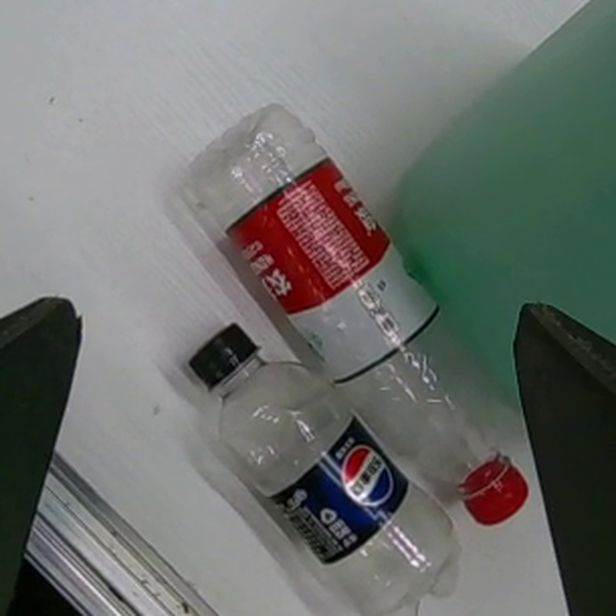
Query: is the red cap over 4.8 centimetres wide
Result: no
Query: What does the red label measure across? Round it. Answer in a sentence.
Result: It measures about 6 centimetres.
